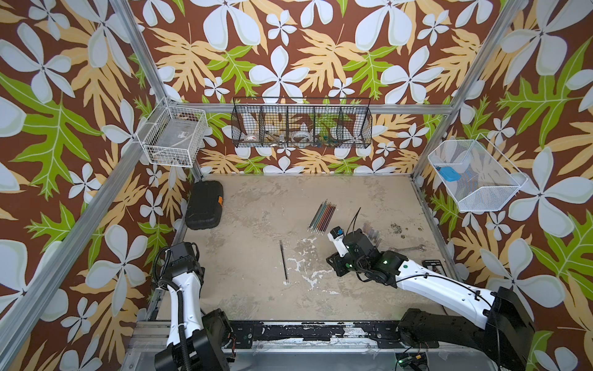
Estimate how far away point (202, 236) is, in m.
1.00
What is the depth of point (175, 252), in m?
0.65
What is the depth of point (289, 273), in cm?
89.6
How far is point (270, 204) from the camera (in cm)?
111.2
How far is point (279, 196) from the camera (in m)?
1.15
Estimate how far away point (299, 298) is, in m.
0.83
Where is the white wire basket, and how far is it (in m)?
(168, 144), 0.830 m
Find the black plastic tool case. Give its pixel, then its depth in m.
(204, 206), 1.019 m
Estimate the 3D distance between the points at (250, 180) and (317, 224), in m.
0.45
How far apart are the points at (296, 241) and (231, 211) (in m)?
0.35
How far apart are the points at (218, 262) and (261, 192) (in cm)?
40.1
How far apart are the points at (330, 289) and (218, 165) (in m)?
0.84
